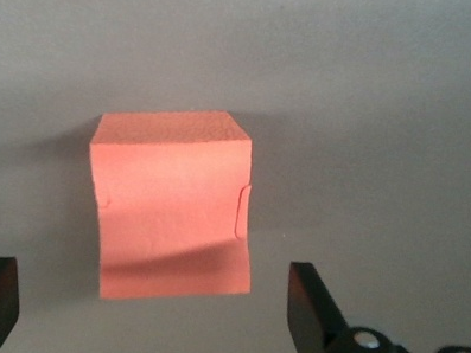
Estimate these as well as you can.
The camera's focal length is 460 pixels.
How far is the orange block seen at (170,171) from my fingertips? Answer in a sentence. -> Measured from the fingertips, the orange block seen at (170,171) is 1.7 inches away.
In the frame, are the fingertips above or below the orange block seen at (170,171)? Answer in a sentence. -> In the frame, the fingertips are below the orange block seen at (170,171).
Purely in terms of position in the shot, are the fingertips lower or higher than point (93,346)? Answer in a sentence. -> In the shot, the fingertips appear higher than point (93,346).
